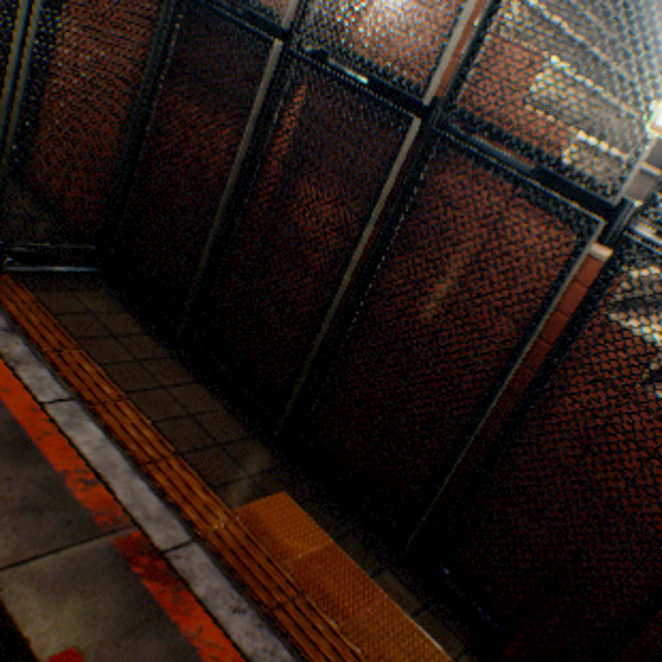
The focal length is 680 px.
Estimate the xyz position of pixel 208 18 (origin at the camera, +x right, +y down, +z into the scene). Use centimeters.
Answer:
(-95, -242, 554)

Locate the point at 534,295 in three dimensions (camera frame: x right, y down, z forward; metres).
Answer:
(1.10, -0.18, 3.66)

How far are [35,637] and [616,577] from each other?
283 cm

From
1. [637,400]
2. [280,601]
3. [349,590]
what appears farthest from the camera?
[349,590]

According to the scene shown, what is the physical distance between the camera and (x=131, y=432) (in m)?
4.46

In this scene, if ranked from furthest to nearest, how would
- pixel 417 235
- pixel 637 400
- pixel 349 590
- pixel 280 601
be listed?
pixel 417 235, pixel 349 590, pixel 280 601, pixel 637 400

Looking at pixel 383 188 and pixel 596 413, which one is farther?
pixel 383 188

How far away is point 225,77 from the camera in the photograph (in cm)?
546

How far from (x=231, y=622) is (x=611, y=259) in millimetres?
2672

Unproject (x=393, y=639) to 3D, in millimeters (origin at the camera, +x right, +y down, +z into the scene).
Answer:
(362, 1761, 3767)

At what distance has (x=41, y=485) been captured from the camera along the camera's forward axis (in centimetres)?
380

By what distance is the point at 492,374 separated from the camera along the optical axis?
13.5 ft

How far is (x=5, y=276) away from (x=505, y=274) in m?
3.97

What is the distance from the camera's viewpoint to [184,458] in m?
4.47

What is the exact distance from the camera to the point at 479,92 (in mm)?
4102

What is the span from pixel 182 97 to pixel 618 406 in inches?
154

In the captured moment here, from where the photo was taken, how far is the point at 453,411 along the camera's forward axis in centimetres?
431

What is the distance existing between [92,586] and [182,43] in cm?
431

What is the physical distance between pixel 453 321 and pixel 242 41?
8.38 ft

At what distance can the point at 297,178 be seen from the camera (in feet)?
15.4

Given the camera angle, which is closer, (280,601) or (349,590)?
(280,601)

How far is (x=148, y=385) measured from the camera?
16.6 feet

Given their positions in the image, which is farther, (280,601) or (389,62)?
(389,62)
